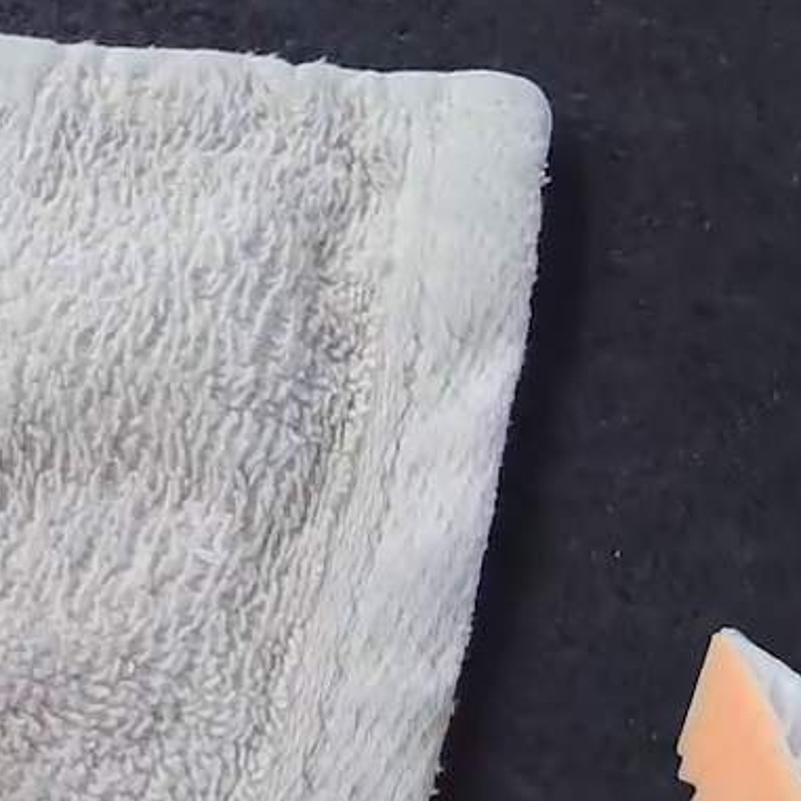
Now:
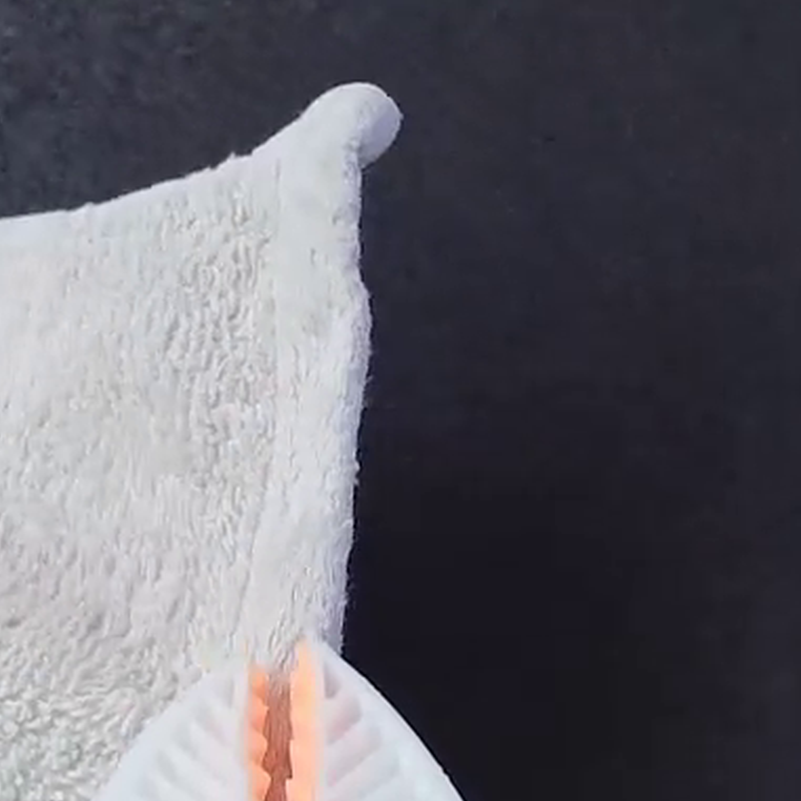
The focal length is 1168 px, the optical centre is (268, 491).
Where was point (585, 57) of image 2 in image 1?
out of view
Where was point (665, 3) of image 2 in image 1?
out of view
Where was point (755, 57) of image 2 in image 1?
out of view
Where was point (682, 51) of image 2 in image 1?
out of view
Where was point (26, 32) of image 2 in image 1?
out of view
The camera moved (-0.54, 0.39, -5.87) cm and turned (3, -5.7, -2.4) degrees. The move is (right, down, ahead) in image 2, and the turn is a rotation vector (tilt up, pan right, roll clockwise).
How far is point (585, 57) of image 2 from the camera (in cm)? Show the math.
In image 1: out of view, so can't triangulate
Estimated depth ≈ 21.2 cm
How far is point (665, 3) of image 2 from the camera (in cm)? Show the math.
In image 1: out of view, so can't triangulate
Estimated depth ≈ 21.4 cm
